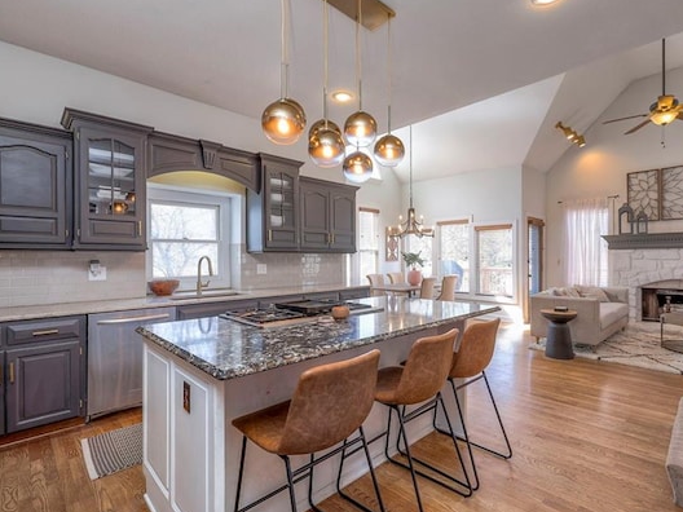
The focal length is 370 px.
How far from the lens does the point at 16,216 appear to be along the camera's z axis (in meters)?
2.88

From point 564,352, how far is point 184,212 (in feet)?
15.8

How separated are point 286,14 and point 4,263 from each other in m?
2.84

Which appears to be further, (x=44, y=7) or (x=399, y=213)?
(x=399, y=213)

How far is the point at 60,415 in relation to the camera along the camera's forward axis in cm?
283

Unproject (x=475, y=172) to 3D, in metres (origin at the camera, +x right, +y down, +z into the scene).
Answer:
(2.86, -1.77, 7.59)

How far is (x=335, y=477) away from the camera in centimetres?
204

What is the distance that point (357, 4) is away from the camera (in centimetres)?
236

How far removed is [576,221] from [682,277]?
79.0 inches

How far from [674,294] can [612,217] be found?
5.66 feet

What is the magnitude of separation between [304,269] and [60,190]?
106 inches

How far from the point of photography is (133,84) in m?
3.67

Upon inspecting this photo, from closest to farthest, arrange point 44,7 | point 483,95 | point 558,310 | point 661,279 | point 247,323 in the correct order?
point 247,323, point 44,7, point 483,95, point 558,310, point 661,279

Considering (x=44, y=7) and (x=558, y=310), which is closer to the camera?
(x=44, y=7)

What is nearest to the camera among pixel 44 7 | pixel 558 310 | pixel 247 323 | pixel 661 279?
pixel 247 323

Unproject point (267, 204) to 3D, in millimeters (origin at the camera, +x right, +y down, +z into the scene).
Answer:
(-824, -579, 4251)

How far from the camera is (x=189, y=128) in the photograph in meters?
4.02

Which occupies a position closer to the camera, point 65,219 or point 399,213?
point 65,219

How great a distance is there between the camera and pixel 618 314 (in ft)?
17.5

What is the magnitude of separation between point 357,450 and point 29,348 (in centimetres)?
234

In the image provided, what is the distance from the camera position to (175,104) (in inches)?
154

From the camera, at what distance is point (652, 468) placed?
210 centimetres

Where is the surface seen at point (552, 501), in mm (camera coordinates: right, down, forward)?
(1137, 1314, 1881)
